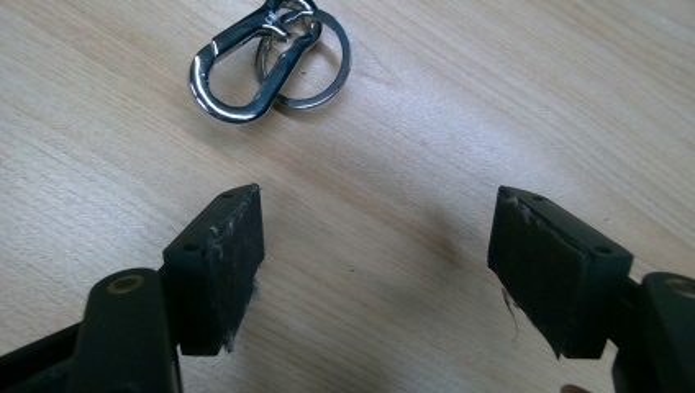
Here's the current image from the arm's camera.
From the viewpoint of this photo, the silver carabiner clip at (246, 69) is 112 mm away.
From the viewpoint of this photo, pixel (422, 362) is 111 mm away.
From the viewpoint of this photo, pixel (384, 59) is 117 mm away.
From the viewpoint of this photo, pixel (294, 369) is 106 mm away.
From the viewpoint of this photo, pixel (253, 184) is 101 mm away.
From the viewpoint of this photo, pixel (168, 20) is 110 mm away.
